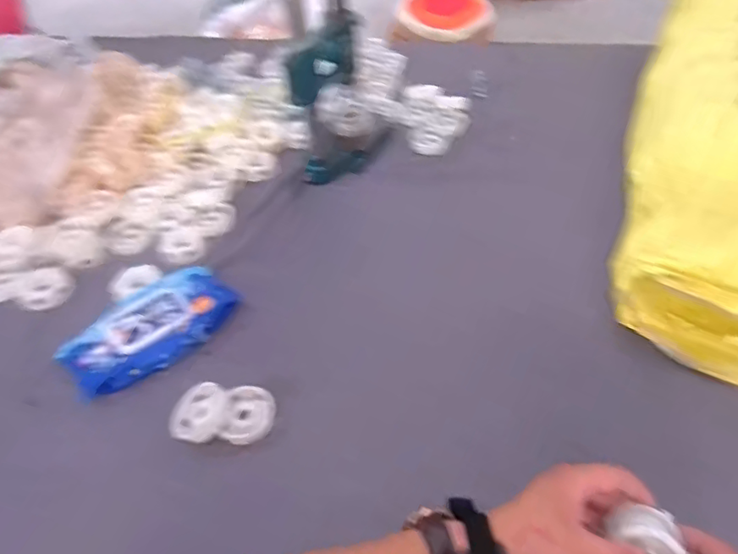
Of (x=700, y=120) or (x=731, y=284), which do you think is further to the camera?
(x=700, y=120)

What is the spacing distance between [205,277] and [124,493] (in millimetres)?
275

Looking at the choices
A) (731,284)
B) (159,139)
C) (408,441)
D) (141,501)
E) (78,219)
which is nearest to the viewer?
(731,284)

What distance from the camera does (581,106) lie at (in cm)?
104.3

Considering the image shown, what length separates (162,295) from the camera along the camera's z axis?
2.474 ft

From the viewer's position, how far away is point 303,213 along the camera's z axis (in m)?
0.911

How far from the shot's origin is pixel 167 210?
905mm

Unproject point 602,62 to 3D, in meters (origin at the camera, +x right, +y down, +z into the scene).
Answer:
(0.501, -0.461, 1.200)

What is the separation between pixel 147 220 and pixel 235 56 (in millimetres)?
541

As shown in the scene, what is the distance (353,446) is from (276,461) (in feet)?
0.331

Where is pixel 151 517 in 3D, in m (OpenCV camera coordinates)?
(-0.244, 0.271, 0.676)

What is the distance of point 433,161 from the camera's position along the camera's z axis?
98.1 cm

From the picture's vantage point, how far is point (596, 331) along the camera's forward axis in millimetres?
781

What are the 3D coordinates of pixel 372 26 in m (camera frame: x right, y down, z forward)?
(0.019, -1.139, 2.603)

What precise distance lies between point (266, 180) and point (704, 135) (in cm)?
67.9

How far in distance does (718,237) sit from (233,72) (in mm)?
991

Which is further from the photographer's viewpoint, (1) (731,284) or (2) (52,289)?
(2) (52,289)

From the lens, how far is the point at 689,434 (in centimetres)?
68.9

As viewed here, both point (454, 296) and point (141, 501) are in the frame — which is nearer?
point (141, 501)

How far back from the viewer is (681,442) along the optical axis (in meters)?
0.691

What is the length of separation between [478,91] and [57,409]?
87.0 centimetres

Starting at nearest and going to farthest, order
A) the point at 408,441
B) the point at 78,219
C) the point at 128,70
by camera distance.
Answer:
the point at 408,441 < the point at 78,219 < the point at 128,70

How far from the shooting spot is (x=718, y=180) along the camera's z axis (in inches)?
29.81
